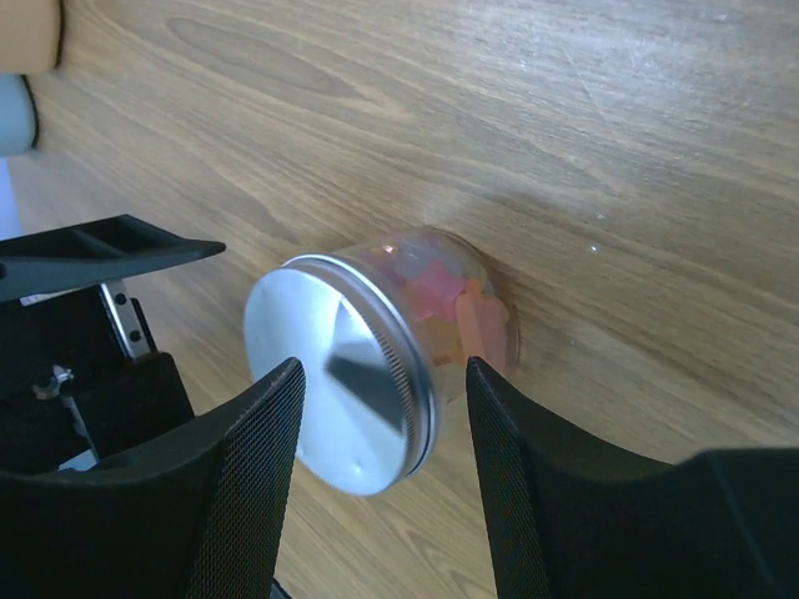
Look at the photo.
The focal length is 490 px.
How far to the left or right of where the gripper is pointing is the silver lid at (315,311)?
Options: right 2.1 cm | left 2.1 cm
left 2.1 cm
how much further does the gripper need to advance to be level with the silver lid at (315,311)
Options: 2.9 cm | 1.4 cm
1.4 cm
